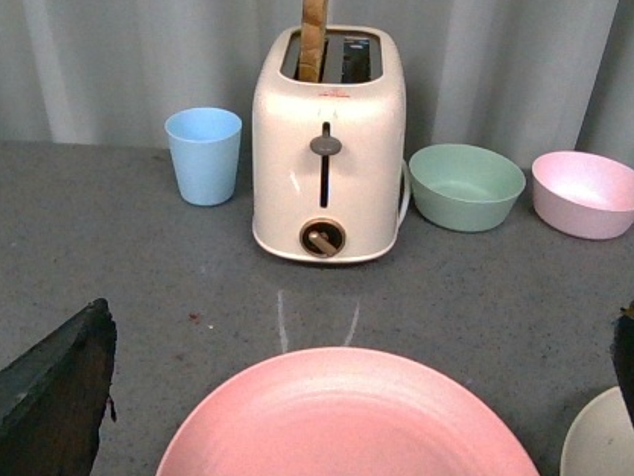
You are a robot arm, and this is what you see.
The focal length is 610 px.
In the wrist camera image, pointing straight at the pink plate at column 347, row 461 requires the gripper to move down.
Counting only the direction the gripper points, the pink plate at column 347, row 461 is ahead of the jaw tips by 7.0 in.
